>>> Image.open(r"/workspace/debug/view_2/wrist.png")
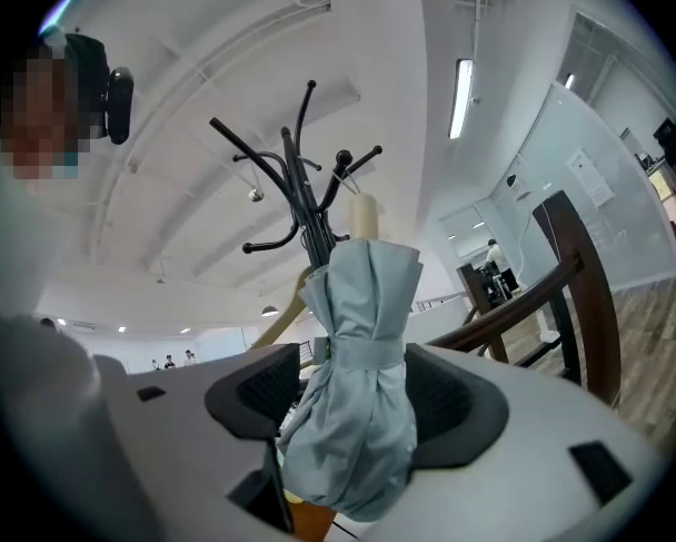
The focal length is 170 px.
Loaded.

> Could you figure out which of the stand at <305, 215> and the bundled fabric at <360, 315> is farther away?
the stand
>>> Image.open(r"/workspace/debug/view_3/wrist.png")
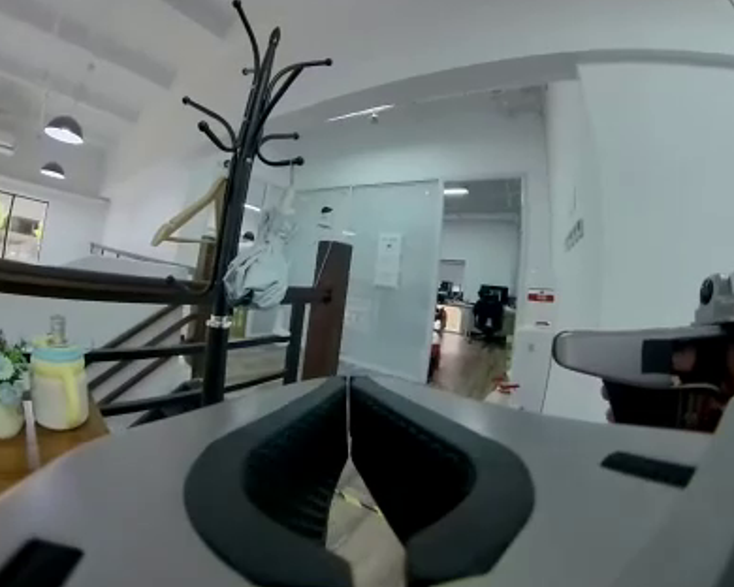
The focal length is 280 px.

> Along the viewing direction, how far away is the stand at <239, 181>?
0.55m
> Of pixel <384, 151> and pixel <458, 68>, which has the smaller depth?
pixel <458, 68>
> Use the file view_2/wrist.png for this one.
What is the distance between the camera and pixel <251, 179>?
2.30m
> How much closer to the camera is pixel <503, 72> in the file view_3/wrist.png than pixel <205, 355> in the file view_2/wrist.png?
3.23m
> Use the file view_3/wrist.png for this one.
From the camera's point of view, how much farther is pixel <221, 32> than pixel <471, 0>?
1.08m
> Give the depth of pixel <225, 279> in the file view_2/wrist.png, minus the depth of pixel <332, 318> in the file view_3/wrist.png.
3.06m
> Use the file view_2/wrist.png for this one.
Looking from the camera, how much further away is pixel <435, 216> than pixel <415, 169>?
1.51m
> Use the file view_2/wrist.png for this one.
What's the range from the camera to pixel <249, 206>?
2.79m
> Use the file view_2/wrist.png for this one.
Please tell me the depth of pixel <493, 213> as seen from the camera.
2.54m
